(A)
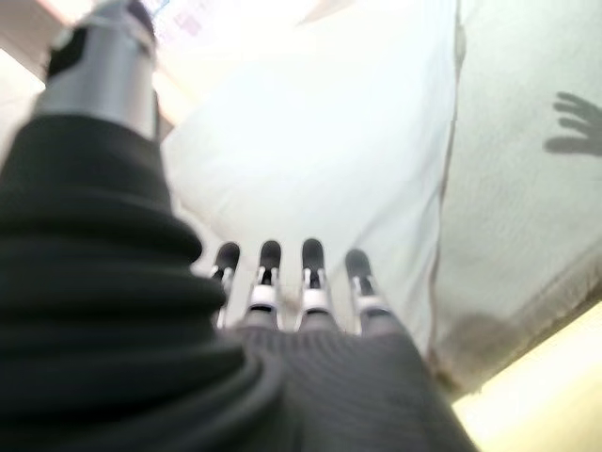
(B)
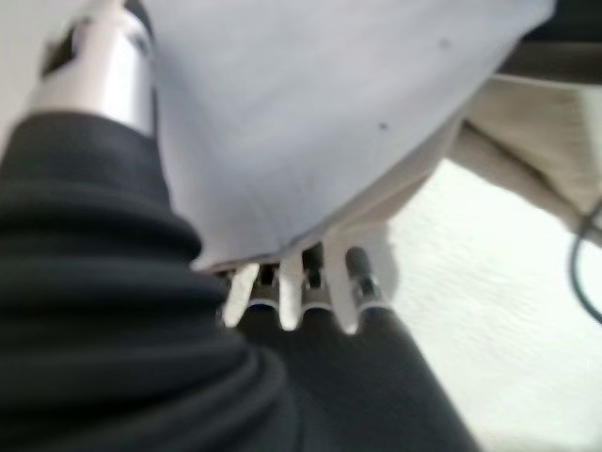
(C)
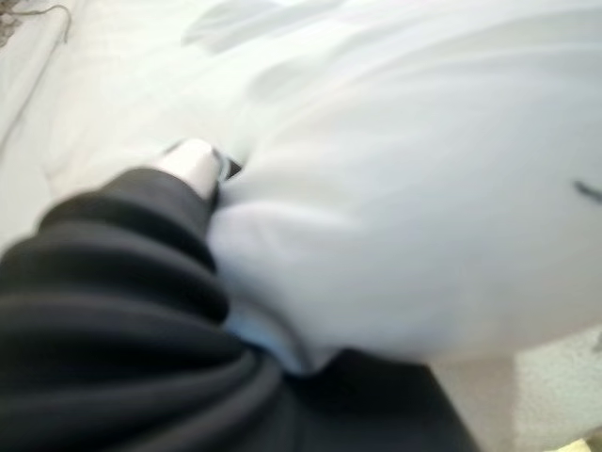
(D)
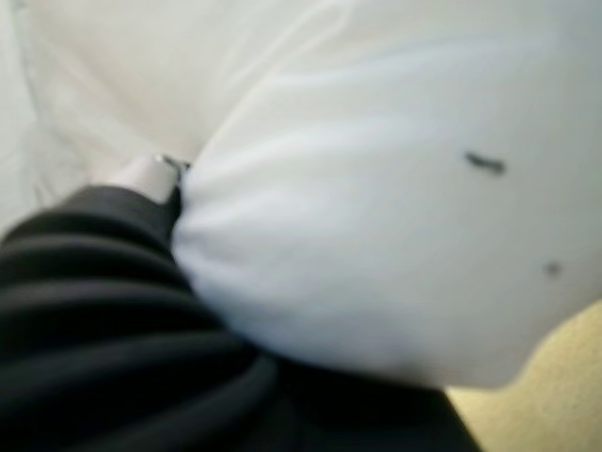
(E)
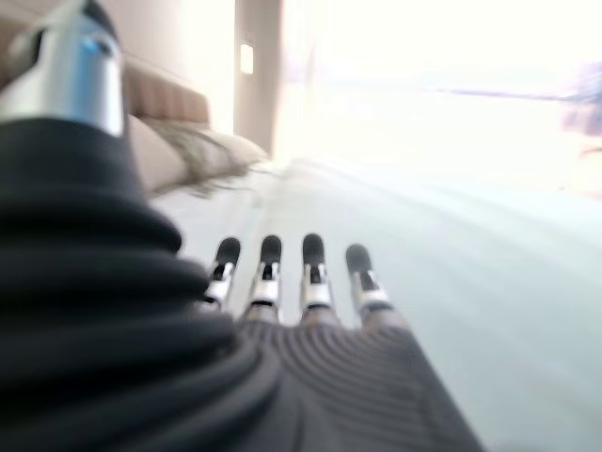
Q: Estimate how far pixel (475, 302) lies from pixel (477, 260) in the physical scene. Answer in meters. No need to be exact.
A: 0.07
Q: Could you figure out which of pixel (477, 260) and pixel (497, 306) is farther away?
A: pixel (477, 260)
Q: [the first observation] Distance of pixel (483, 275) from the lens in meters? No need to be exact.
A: 0.36
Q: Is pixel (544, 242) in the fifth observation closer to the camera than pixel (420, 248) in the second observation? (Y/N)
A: N
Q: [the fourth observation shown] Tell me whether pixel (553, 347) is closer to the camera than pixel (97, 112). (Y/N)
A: N
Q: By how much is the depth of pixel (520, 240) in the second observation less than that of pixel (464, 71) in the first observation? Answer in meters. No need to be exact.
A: 0.14
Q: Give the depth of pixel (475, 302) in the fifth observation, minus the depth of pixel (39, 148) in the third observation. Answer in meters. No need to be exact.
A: -0.04
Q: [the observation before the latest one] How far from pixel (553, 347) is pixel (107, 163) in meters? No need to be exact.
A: 0.58
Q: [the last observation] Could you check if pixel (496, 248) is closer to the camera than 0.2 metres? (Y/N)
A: N
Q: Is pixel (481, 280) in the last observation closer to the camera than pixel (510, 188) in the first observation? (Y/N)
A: Y
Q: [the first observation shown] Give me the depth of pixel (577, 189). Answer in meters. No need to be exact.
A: 0.33
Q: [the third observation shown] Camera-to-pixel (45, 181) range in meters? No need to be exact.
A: 0.28
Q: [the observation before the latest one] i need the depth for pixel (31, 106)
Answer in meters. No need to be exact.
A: 0.24
